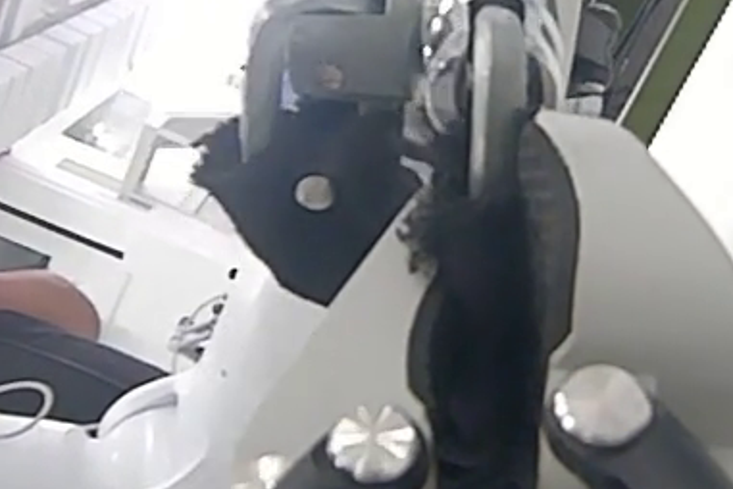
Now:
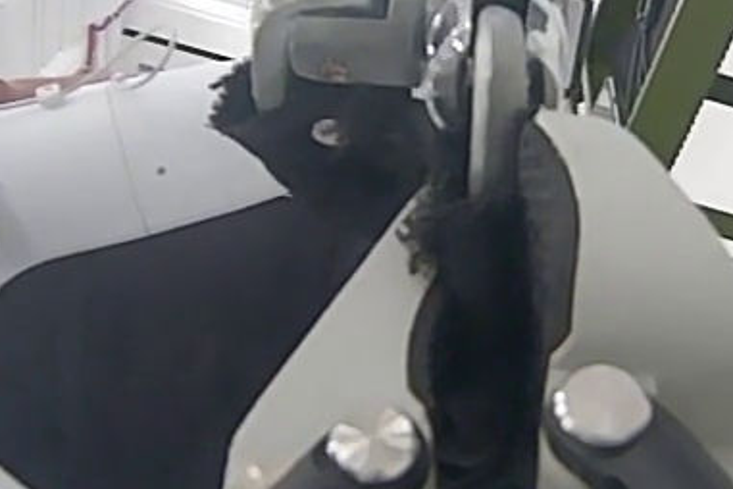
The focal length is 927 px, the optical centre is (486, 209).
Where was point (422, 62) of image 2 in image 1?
moved
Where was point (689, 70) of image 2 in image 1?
hidden
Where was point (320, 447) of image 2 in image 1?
on the gripper
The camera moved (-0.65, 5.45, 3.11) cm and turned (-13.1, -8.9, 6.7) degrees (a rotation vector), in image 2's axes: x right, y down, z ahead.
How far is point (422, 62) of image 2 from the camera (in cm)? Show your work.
In image 1: it moved, so can't triangulate
Estimated depth ≈ 12.8 cm
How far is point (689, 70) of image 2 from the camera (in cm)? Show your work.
In image 1: hidden, so can't triangulate
Estimated depth ≈ 81.0 cm
